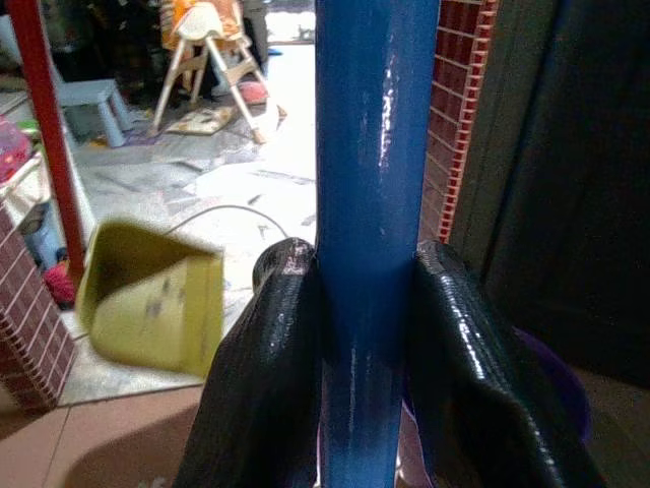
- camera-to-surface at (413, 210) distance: 7.8 centimeters.
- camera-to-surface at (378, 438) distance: 9.6 centimeters.
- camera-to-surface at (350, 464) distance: 9.8 centimeters.
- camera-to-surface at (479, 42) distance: 67.6 centimeters.
